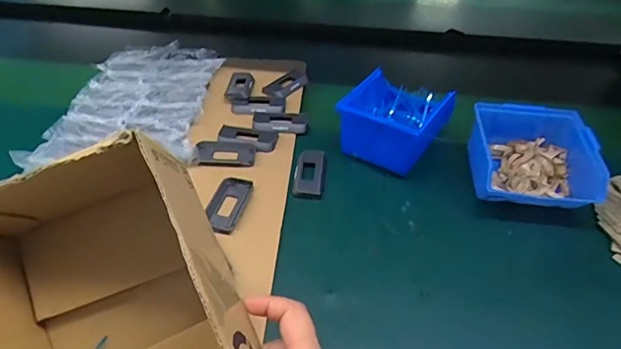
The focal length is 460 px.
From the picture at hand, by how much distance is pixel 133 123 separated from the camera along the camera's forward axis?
59.8 cm

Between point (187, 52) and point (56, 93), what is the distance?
0.207 metres

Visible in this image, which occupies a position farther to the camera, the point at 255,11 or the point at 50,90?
the point at 255,11

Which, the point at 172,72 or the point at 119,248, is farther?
the point at 172,72

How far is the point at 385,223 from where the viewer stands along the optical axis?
1.651 feet

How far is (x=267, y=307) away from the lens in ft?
1.118

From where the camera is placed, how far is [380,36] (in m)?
0.865

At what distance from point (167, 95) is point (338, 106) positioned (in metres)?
0.263

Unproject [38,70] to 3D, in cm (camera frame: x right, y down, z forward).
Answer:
(-41.8, -16.0, 70.5)

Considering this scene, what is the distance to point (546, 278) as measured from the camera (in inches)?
18.40

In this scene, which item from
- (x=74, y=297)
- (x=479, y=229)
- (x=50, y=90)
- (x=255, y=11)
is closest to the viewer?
(x=74, y=297)

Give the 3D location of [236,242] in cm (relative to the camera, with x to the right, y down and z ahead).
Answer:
(-7.7, 7.0, 47.3)

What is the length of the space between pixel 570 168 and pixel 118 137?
48.3 centimetres

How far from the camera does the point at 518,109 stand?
546mm

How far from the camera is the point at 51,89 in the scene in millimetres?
687

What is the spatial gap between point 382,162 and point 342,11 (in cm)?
92.5

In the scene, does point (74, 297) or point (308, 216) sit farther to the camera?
point (308, 216)

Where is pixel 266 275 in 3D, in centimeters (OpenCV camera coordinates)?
(-4.2, 9.7, 44.1)

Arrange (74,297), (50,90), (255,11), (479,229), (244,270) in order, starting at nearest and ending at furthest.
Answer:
(74,297)
(244,270)
(479,229)
(50,90)
(255,11)

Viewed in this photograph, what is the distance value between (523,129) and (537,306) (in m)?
0.211

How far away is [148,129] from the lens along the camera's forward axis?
59.2cm

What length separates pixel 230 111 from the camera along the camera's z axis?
638 millimetres

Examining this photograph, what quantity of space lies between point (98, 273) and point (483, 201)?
39.8 cm
